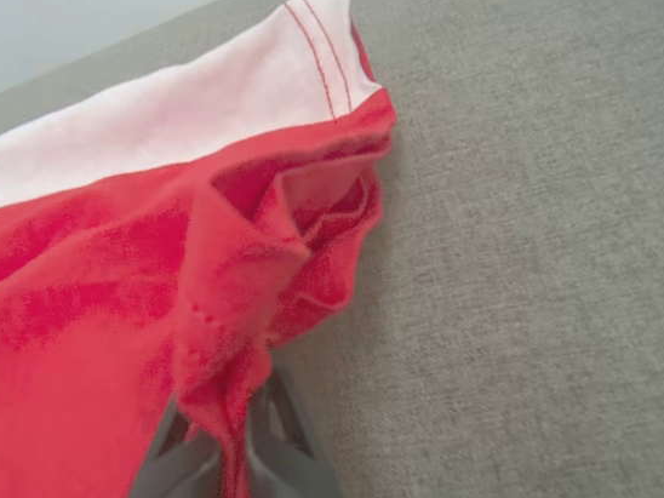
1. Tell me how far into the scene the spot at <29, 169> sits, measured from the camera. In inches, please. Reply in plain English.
Seen from the camera, the spot at <29, 169> lies at a depth of 7.6 in.
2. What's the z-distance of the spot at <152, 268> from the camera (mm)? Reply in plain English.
The spot at <152, 268> is at a depth of 155 mm.
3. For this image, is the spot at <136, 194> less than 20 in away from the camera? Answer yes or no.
Yes.
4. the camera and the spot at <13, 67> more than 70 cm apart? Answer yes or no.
No.
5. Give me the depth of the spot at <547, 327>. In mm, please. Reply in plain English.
The spot at <547, 327> lies at roughly 133 mm from the camera.
